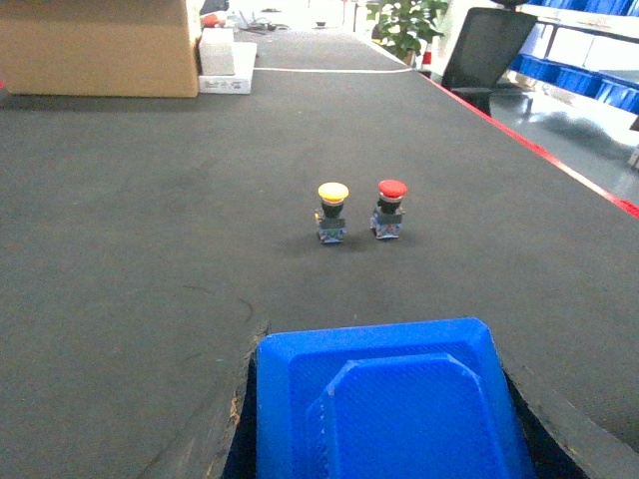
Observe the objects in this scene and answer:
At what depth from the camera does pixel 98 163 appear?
728mm

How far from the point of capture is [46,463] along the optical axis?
310mm

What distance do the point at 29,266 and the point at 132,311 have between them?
6.54 inches

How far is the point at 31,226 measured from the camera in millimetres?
559

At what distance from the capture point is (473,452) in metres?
0.066

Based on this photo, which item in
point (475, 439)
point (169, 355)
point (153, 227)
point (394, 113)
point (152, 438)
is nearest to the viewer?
point (475, 439)

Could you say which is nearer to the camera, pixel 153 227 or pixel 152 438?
pixel 152 438

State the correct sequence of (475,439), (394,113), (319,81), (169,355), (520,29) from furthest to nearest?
(520,29), (319,81), (394,113), (169,355), (475,439)

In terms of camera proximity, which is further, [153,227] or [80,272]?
[153,227]

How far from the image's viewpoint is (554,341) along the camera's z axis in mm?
437

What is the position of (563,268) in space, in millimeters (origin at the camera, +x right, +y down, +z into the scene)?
(318, 26, 546)

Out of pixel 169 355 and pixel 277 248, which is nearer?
pixel 169 355

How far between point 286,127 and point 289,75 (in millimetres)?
490

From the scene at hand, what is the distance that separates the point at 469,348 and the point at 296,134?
87.5 centimetres

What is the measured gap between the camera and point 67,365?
379mm

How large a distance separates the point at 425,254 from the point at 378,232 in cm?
7.1

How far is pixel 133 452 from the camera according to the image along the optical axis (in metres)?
0.321

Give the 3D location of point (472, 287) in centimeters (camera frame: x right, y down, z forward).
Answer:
(17.8, 4.8, 50.2)

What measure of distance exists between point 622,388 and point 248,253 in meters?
0.436

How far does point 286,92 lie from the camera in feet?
3.796

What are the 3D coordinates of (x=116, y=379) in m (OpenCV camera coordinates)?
(-0.196, 0.120, 0.370)

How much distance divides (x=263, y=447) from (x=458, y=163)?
838mm

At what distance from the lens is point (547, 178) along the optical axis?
0.797m
